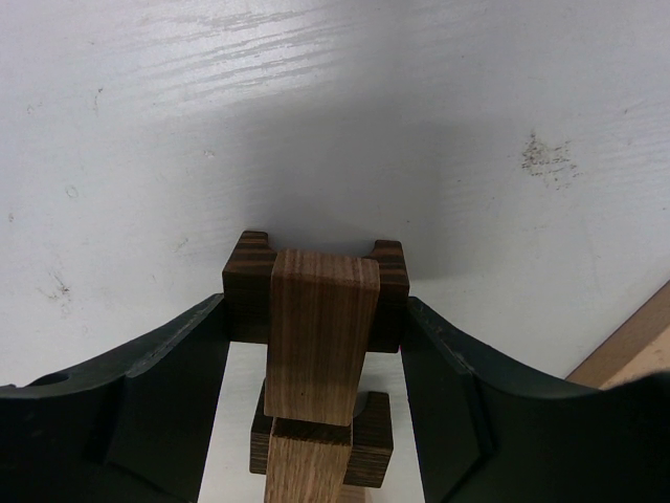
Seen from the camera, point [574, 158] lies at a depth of 0.135 m.
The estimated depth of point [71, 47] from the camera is 0.126 m.
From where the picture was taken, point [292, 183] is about 0.144 m away.
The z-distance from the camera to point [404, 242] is 0.154 m.
